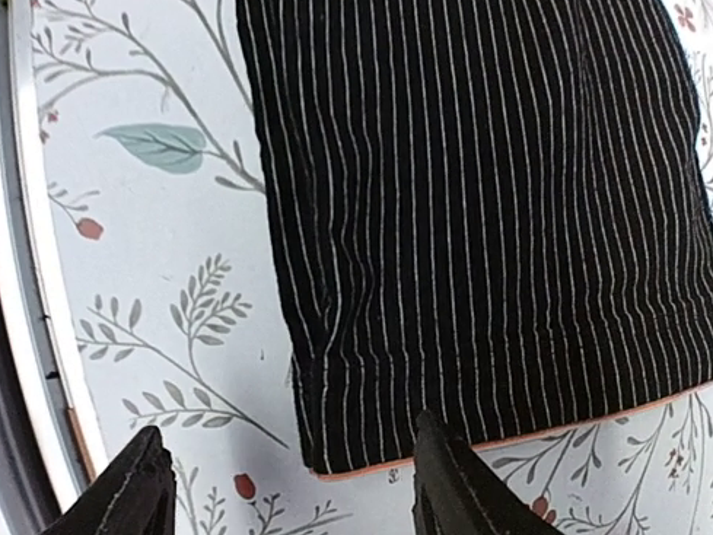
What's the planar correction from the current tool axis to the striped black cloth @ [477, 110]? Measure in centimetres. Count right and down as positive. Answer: 5.7, -5.0
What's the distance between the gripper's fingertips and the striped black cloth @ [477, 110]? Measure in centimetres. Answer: 10.7
